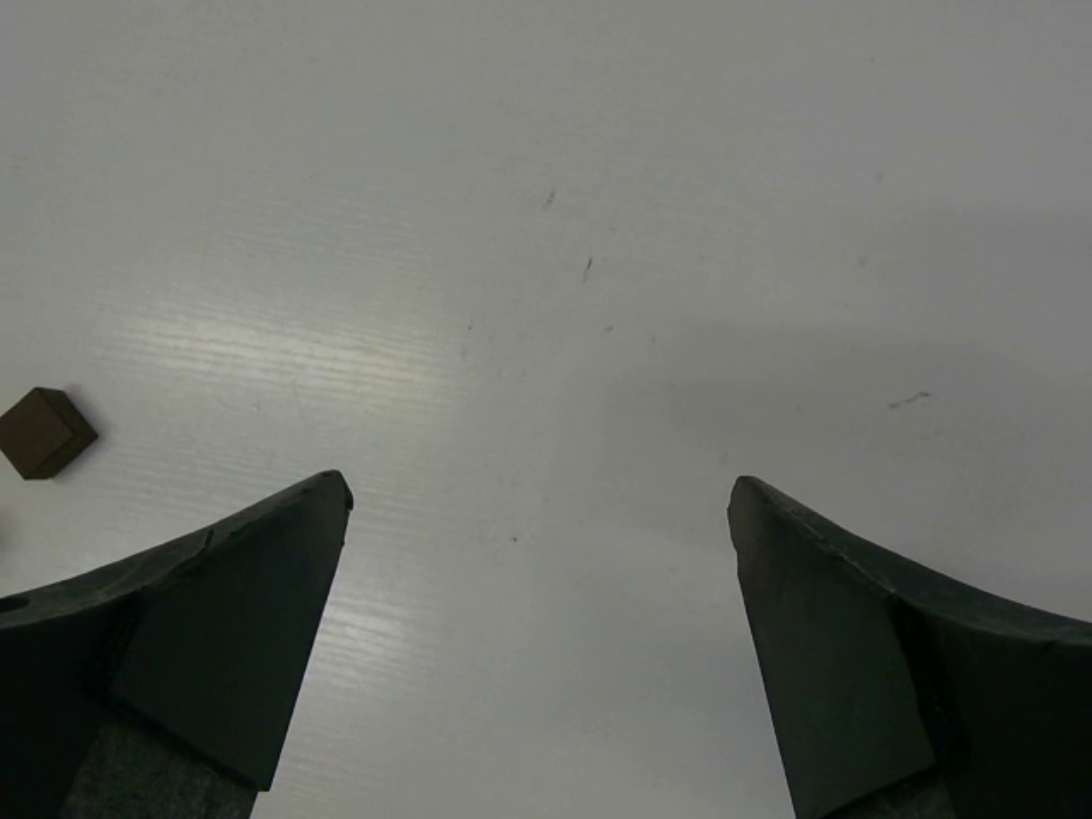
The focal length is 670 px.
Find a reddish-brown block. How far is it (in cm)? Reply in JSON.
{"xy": [46, 434], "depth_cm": 28.5}
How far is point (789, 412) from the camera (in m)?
0.288
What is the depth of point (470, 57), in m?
0.309
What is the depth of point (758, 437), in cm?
28.8
